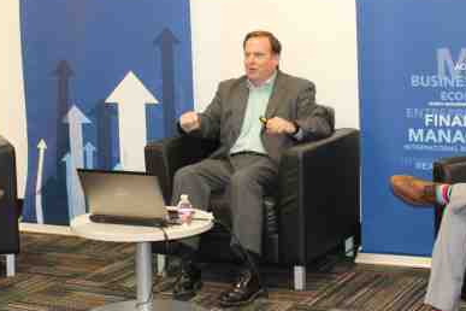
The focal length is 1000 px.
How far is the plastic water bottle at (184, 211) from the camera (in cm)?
461.7
